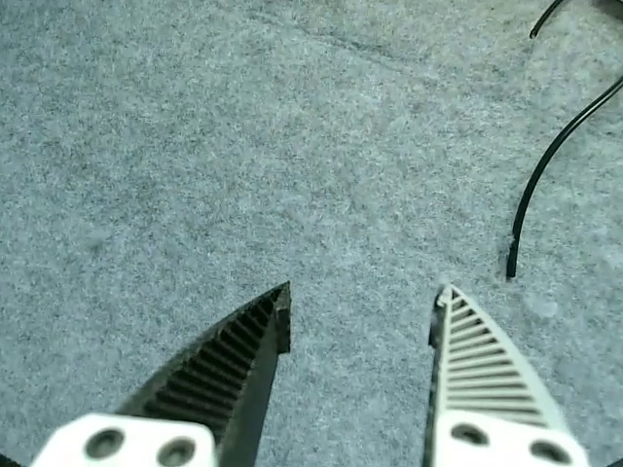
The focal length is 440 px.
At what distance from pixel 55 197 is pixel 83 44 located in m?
0.104

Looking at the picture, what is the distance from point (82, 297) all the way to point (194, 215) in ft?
0.274

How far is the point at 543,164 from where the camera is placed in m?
0.227

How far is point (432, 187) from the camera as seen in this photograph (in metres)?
0.246

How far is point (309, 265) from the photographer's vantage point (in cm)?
24.9

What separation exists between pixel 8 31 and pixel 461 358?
35.6 cm

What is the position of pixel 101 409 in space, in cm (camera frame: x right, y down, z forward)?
(-12.0, 10.0, 25.3)

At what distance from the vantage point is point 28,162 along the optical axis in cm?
28.3

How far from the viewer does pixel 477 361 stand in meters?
0.096

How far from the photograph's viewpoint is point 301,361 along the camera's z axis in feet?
0.793

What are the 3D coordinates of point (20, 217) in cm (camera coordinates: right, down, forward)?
(-18.3, -1.1, 27.9)

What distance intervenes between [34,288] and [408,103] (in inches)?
9.89

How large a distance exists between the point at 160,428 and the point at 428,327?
184mm

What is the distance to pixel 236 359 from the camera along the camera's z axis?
10.0 centimetres

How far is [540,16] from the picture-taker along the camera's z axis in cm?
25.1

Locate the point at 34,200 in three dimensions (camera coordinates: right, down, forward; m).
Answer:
(-0.175, -0.021, 0.279)

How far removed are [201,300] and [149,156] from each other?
95mm

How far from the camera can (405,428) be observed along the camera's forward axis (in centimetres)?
23.1
